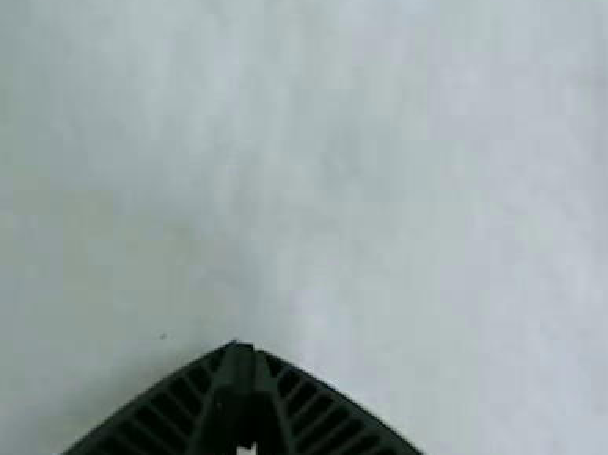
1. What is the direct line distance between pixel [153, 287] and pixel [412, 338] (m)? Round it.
Just about 0.05 metres.
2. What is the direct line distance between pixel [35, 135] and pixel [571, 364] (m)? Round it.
Just about 0.11 metres.
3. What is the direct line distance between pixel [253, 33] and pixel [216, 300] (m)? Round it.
Just about 0.05 metres.
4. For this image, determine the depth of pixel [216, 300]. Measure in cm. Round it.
That's 13 centimetres.
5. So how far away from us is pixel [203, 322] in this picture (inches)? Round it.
The camera is 5 inches from pixel [203, 322].
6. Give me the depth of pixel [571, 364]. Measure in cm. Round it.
About 13 centimetres.
